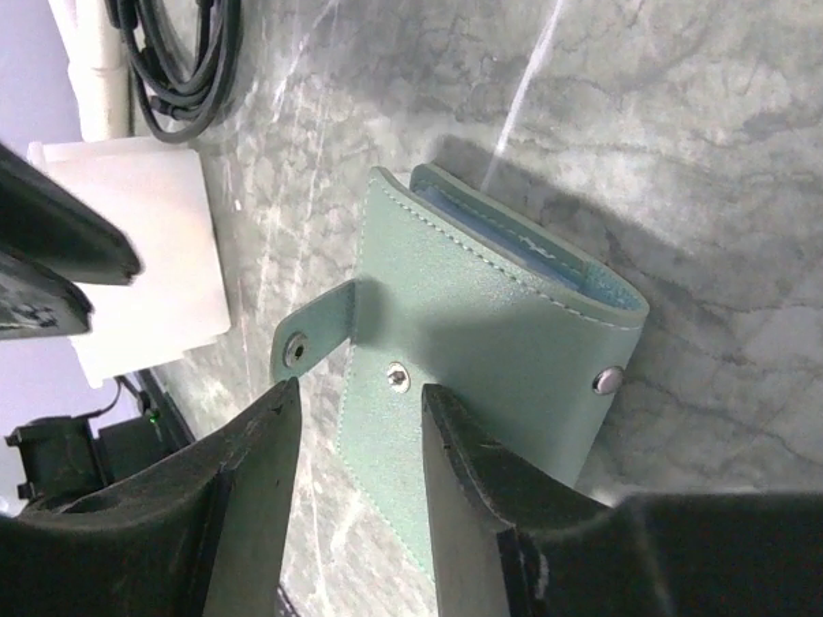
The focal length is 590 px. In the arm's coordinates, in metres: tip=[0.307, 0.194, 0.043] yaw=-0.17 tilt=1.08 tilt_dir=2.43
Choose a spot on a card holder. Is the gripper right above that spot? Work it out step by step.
Card holder: pixel (478, 309)
Spot straight below the gripper: (405, 380)
Gap right in the image ~ 0.024 m
Gap up in the image ~ 0.028 m
Image right, in the arm's axes = (cos(yaw), sin(yaw)) = (cos(-0.17), sin(-0.17)) = (0.986, -0.169)
Image up, in the arm's axes = (-sin(yaw), cos(yaw)) = (0.169, 0.986)
Move = gap right * image right + gap up * image up = 0.024 * (0.986, -0.169) + 0.028 * (0.169, 0.986) = (0.028, 0.024) m
Goal = tip + move = (0.307, 0.194) + (0.028, 0.024) = (0.335, 0.218) m
Distance to move = sqrt(0.028**2 + 0.024**2) = 0.037 m
Lined up (within 0.02 m)? 0.037 >= 0.02, so no
